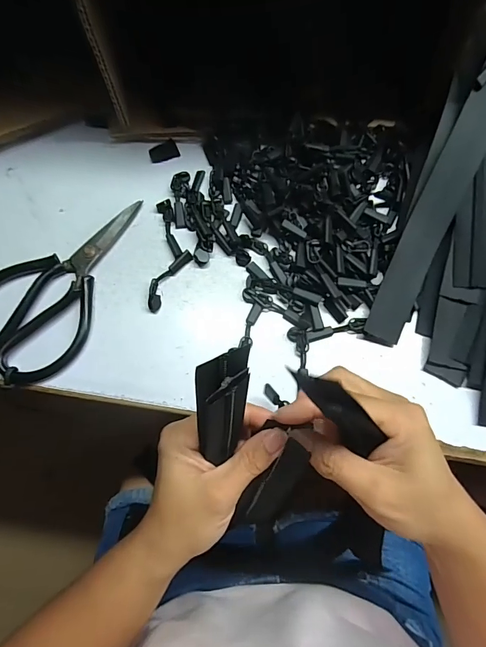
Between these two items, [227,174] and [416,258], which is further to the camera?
[227,174]

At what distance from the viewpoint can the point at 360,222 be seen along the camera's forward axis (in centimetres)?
34.0

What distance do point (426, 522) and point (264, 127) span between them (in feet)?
1.134

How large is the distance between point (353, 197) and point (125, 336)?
0.229 m

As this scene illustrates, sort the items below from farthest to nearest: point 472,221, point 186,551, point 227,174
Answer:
point 227,174 > point 472,221 > point 186,551

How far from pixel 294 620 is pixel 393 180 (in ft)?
1.176

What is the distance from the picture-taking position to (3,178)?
0.366m

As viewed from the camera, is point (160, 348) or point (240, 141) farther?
point (240, 141)

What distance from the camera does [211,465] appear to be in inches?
8.95

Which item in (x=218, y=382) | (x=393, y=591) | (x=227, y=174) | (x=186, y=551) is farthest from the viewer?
(x=393, y=591)

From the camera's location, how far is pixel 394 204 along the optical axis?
346mm

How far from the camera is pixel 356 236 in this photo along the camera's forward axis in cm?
33.1

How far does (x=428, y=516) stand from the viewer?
19.9 cm

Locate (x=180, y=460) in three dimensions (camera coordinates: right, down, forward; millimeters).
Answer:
(-37, 80, 223)

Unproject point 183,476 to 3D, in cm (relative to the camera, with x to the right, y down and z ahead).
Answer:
(-3.4, 8.9, 22.1)

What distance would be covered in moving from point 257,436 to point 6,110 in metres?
0.395

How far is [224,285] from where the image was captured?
0.332 metres

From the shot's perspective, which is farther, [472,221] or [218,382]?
[472,221]

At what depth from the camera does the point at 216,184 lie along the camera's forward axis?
0.353 metres

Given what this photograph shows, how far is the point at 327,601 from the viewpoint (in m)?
0.298

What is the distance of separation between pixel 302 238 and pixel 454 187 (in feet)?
0.421

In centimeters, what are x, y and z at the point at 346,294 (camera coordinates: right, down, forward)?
(8.6, -2.4, 31.9)

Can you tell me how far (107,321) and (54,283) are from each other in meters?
0.058
